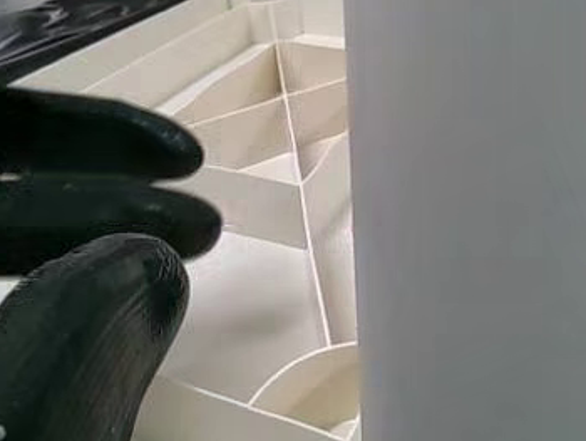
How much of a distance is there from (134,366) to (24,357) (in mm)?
17

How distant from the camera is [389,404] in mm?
67

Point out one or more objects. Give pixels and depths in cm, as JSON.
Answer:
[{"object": "leg", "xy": [546, 181], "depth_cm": 5.1}]

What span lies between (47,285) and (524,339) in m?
0.049

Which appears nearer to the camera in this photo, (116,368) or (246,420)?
(116,368)

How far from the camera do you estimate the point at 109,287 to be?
78 millimetres

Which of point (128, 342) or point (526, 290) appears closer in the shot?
point (526, 290)

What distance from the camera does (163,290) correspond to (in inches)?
3.57

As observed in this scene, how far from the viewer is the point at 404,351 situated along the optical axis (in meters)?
0.063

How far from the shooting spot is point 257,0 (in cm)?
53.7

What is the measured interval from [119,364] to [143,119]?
151mm

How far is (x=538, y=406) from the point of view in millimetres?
59

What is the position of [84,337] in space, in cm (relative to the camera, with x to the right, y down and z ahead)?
(-2.1, 1.2, 7.0)

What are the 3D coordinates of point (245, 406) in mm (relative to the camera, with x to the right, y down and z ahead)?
(-12, 45, 169)

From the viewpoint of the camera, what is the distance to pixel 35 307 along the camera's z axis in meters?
0.070

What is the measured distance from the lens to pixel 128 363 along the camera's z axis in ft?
0.256

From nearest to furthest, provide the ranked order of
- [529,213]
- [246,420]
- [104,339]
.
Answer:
[529,213] < [104,339] < [246,420]

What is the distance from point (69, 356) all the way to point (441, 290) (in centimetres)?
3.6
